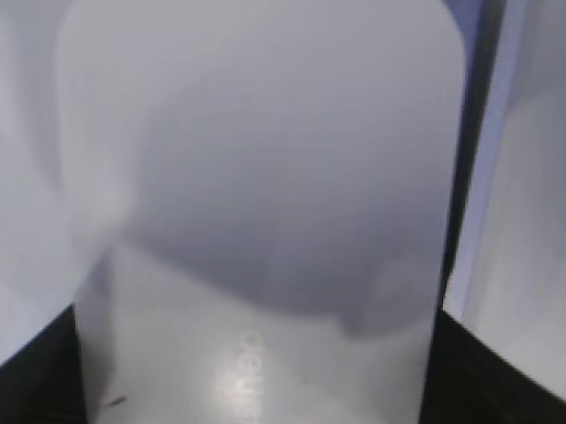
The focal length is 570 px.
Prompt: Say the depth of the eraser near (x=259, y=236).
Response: 0.093 m.

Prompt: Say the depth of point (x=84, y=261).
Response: 0.093 m.

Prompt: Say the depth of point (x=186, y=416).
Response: 0.104 m.

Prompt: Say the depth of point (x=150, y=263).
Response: 0.094 m.

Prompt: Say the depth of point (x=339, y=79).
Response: 0.086 m.

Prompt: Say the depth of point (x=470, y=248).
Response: 0.144 m.

